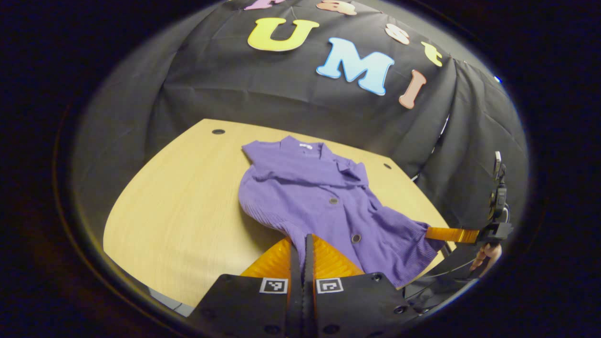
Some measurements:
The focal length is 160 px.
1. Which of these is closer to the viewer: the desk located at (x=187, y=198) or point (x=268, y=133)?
desk located at (x=187, y=198)
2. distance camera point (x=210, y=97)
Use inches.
25.9
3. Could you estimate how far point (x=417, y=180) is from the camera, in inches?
38.5
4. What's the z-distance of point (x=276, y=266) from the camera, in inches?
3.3
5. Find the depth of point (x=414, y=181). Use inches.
40.1
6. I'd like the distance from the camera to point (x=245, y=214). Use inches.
11.6
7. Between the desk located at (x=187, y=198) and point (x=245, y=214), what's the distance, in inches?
5.8
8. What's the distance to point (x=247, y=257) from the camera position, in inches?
8.4
